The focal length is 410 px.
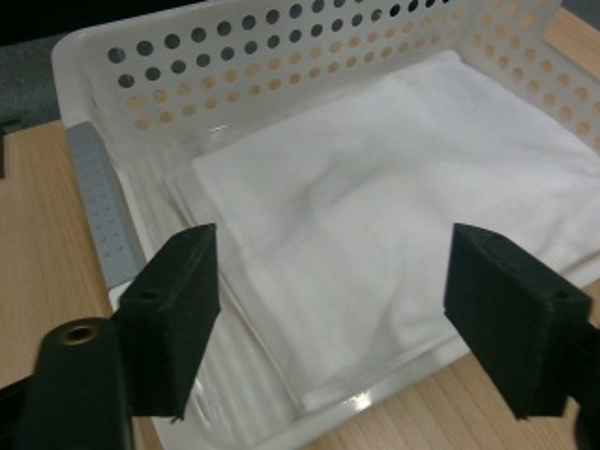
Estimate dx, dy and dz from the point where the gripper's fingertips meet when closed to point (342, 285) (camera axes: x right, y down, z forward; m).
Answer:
(0.012, 0.021, 0.088)

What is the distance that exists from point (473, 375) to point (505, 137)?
141mm

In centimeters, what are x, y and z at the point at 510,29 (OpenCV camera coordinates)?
(14.6, -13.6, 28.1)

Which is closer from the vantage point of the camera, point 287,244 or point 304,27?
point 287,244

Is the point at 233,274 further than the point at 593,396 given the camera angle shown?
Yes

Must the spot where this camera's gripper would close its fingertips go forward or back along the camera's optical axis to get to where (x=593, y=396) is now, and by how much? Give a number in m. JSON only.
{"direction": "back", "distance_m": 0.049}

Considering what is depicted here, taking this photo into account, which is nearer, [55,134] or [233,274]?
[233,274]

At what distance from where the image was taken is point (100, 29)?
201 millimetres

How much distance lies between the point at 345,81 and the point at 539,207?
0.511 ft

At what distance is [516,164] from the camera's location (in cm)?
22.8

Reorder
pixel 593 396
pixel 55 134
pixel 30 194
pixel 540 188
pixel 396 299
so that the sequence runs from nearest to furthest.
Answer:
pixel 593 396, pixel 396 299, pixel 540 188, pixel 30 194, pixel 55 134

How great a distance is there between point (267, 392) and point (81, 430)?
5.74 inches

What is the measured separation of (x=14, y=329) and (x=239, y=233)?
4.76 inches

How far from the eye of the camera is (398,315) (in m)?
0.193

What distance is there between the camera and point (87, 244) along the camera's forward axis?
227mm

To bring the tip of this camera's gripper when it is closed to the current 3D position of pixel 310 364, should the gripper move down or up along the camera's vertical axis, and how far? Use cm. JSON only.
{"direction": "down", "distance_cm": 5.5}

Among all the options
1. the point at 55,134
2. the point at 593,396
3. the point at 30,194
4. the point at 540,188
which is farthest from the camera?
the point at 55,134

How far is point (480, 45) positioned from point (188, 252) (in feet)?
1.000

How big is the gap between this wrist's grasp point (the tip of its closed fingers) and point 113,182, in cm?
9.4

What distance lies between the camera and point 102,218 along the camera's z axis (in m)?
0.141

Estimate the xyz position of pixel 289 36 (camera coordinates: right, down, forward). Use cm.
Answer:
(-0.6, -11.7, 25.3)

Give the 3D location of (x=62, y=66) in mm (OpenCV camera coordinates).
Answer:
(-109, -73, 186)

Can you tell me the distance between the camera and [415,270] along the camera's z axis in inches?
8.06

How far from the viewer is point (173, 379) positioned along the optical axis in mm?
70

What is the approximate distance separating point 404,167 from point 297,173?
6.1 centimetres

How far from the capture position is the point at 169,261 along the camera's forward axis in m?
0.083

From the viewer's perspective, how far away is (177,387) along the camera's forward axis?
71 millimetres
